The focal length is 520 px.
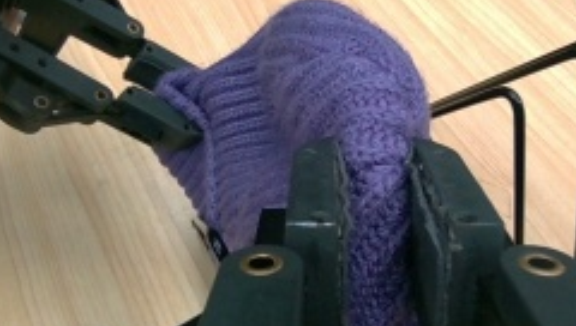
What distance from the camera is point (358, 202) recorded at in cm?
9.4

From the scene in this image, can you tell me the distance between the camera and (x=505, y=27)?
40.0cm

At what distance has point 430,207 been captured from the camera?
0.274 feet

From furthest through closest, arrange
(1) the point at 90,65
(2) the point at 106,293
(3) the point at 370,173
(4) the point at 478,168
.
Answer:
(1) the point at 90,65, (4) the point at 478,168, (2) the point at 106,293, (3) the point at 370,173

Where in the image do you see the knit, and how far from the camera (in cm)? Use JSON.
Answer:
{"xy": [378, 185], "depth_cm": 9.4}

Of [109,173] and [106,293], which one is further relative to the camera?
[109,173]

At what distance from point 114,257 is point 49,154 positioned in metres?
0.091

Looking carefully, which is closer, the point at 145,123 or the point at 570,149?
the point at 145,123

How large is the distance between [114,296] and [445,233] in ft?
0.883

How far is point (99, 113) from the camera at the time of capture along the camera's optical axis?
8.21 inches

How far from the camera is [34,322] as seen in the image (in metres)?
0.301

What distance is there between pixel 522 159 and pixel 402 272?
89 mm

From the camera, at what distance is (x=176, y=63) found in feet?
0.776

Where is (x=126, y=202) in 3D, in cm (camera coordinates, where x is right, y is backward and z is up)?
(-10.1, -33.7, -2.5)

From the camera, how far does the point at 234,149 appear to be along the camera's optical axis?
0.659 ft

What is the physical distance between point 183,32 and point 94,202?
0.497ft

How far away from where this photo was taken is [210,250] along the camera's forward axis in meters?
0.318

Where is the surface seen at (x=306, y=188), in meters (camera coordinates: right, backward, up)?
(0.003, -0.086, -0.004)
